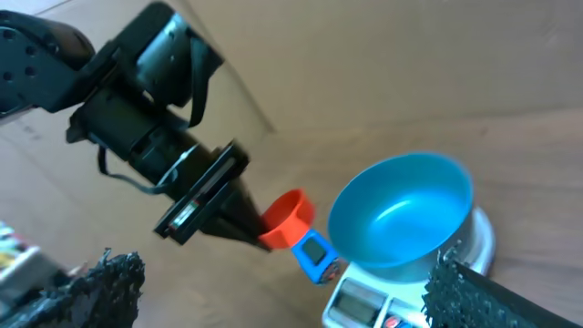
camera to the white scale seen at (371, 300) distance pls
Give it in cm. 35.1 cm
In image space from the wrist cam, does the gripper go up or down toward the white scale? Down
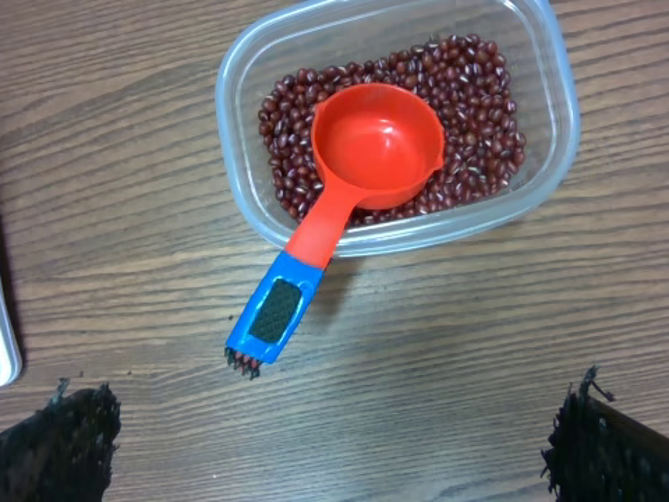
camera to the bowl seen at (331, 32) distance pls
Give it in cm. 22.1 cm
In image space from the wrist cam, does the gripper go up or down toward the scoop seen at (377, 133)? Up
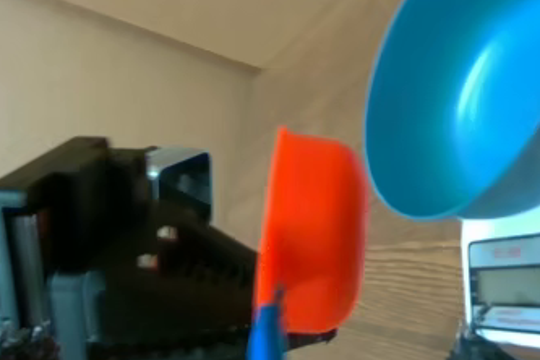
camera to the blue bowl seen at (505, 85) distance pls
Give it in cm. 33.3 cm
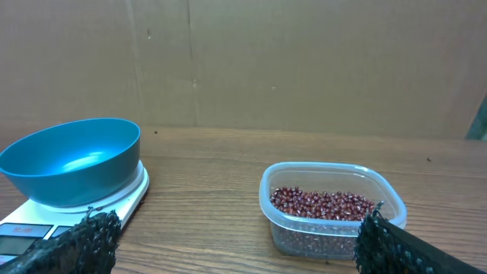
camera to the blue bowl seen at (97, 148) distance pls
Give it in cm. 41.5 cm
